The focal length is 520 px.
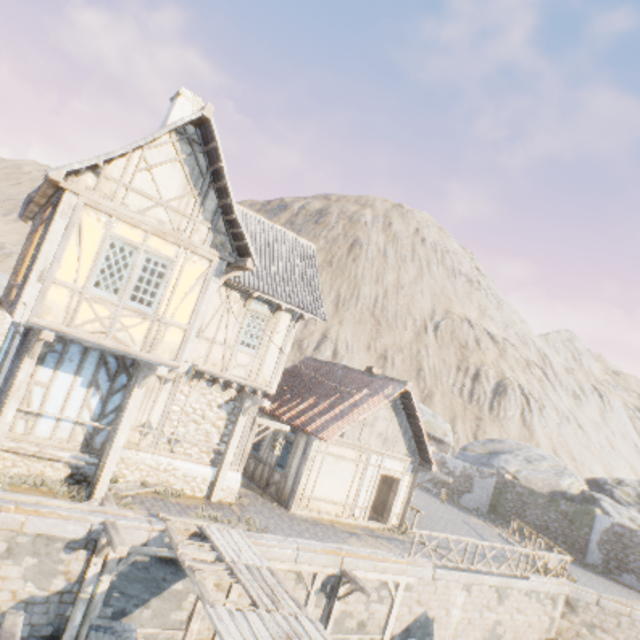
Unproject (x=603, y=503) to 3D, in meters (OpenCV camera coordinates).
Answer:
(18.27, 11.85, 34.27)

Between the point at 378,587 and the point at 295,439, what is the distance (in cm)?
599

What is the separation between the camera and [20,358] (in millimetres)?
12493

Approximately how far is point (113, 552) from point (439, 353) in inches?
2653

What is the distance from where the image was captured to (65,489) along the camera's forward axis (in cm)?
1298

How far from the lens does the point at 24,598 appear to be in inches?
446

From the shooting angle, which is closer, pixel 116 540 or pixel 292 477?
pixel 116 540

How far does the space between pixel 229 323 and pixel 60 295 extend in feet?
20.7

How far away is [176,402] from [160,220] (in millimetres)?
6816

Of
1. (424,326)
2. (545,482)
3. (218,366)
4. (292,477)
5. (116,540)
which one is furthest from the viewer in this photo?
(424,326)

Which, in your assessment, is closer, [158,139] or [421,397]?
[158,139]

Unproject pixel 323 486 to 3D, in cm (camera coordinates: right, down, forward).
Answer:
(8, 640, 2007)

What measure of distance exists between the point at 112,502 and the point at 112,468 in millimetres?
830

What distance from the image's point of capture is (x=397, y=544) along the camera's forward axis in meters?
20.2

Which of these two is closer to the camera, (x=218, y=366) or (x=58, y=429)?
(x=58, y=429)

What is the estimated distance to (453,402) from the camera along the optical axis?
216 feet

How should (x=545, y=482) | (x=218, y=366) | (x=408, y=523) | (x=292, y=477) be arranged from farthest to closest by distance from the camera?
1. (x=545, y=482)
2. (x=408, y=523)
3. (x=292, y=477)
4. (x=218, y=366)

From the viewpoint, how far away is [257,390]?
58.6ft

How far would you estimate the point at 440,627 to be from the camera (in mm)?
19050

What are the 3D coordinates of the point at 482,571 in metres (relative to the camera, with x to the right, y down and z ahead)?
(6.33, 9.83, 20.62)

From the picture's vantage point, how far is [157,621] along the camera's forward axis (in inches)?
515

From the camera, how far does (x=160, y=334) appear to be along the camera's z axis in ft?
41.2

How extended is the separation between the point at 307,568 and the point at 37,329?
10.1 metres
